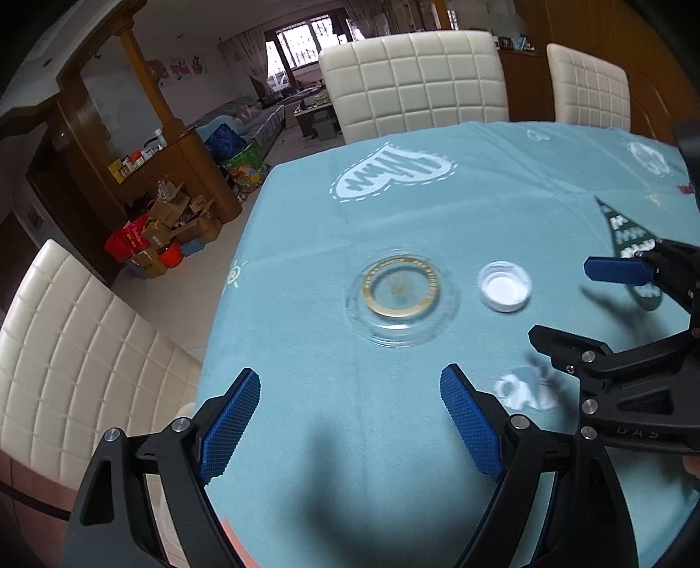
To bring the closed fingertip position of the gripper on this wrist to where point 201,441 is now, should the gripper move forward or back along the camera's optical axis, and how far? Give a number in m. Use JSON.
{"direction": "back", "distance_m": 0.067}

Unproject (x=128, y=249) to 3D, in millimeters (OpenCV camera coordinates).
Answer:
(-1917, -416, 1709)

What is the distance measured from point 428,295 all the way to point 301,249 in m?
0.14

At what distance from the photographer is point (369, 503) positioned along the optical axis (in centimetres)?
12.0

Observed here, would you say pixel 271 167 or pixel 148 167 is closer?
pixel 148 167

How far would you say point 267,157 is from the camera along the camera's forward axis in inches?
109.81

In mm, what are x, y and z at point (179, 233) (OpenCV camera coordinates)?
(-1375, -509, 1803)

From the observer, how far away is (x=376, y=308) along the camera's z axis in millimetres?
196

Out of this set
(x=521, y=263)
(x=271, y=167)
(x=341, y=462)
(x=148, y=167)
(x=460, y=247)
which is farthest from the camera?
(x=271, y=167)

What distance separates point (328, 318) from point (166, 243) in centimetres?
220.9

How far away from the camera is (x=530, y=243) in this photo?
19.6cm

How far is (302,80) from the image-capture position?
13.388 ft

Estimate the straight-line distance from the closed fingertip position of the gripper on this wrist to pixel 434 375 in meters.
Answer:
0.06

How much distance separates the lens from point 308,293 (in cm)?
22.9

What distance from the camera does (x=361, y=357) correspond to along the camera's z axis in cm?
18.0

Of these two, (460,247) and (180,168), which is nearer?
(460,247)

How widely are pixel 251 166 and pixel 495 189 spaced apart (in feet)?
7.89

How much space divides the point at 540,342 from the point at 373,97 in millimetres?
539

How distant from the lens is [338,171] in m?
0.36

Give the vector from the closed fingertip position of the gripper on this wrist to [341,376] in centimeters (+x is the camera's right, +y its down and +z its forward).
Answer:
(-0.5, 1.9, 4.5)

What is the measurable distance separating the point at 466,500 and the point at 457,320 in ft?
0.39

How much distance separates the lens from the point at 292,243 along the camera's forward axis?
11.04 inches

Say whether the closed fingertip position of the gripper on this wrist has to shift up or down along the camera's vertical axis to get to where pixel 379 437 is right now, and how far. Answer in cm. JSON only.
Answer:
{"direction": "down", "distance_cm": 4.9}

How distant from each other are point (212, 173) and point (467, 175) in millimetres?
2075

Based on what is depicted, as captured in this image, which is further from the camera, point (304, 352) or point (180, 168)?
point (180, 168)

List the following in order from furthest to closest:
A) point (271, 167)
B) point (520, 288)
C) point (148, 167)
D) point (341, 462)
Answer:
point (271, 167) > point (148, 167) > point (520, 288) > point (341, 462)

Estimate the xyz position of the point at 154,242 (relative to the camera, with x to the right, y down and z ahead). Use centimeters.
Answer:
(-159.7, -44.5, 173.3)
